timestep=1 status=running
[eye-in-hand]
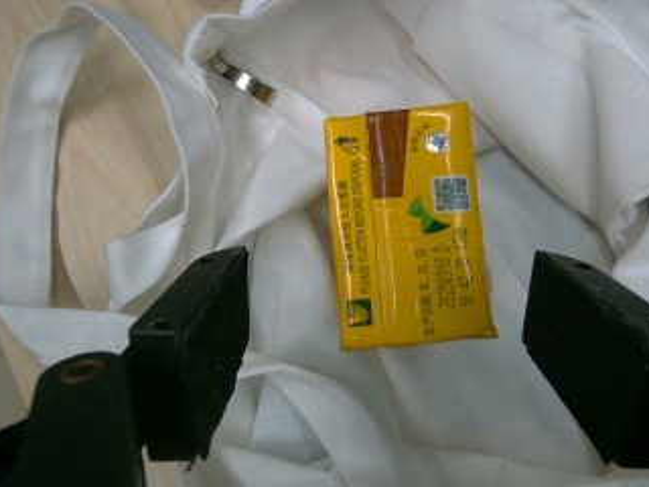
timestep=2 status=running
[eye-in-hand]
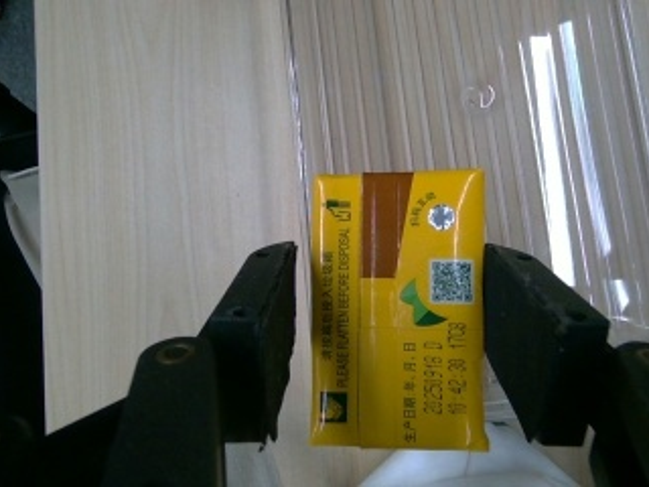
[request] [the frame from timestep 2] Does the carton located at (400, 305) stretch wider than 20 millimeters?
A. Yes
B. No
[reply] A
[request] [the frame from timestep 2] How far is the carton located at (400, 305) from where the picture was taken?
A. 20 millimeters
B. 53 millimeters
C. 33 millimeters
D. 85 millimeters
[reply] D
